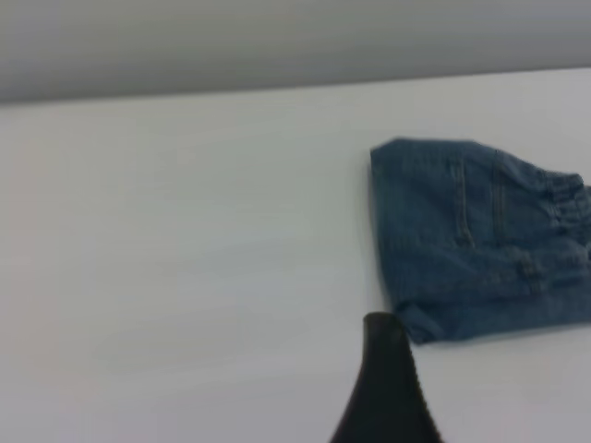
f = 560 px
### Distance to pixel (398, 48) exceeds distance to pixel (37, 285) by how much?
Approx. 22.4 cm

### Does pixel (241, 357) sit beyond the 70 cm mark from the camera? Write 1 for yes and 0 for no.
0

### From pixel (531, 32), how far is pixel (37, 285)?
Approx. 69.6 cm

